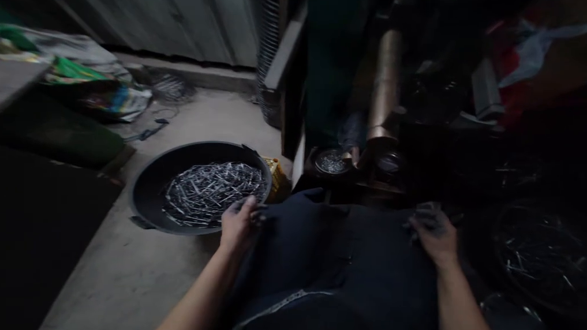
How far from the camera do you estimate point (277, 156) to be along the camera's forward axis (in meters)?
1.171

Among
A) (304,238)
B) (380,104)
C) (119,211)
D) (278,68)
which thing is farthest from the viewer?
(119,211)

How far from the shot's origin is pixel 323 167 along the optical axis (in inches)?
32.87

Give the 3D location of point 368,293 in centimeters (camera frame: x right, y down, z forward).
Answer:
(16.5, 37.6, 34.1)

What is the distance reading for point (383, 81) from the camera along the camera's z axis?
26.3 centimetres

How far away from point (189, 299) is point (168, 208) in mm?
580

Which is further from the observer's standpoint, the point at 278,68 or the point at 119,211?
the point at 119,211

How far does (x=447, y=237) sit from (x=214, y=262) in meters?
0.420

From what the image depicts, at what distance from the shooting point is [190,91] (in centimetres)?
138.4

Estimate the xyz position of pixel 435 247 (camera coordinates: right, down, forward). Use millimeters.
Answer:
(263, 202, 277)

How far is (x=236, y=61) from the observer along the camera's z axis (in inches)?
48.12

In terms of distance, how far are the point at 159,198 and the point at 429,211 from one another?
922 millimetres

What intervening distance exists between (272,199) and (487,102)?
92.9 cm

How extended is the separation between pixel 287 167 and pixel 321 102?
59.2cm

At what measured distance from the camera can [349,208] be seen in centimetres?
45.6

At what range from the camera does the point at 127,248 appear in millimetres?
981

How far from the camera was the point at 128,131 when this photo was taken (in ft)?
4.347

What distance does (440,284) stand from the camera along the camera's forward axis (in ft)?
0.866

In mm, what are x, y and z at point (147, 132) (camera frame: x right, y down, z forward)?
(-827, -232, 1242)

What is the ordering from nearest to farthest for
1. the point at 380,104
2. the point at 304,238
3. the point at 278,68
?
the point at 380,104 < the point at 278,68 < the point at 304,238

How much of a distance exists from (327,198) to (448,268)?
2.085 feet
